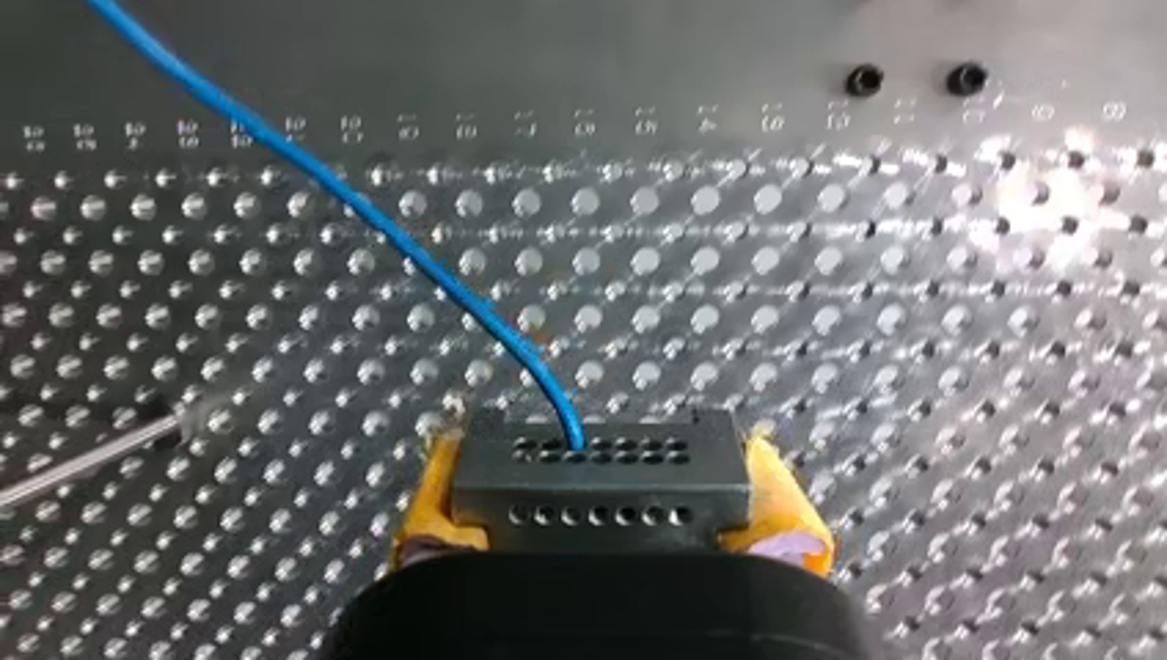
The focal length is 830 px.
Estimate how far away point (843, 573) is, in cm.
29.3
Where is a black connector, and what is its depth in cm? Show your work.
Pixel: (606, 468)
Edge pixels: (452, 479), (747, 479)
Apparent span = 747 - 452 = 295 px
True span ≈ 4.3 cm
Depth = focal length * true span / apparent span = 830 * 4.3 / 295 = 12.1 cm
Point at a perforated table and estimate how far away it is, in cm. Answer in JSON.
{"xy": [893, 342], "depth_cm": 27.3}
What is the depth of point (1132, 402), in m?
0.266
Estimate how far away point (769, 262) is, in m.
0.273
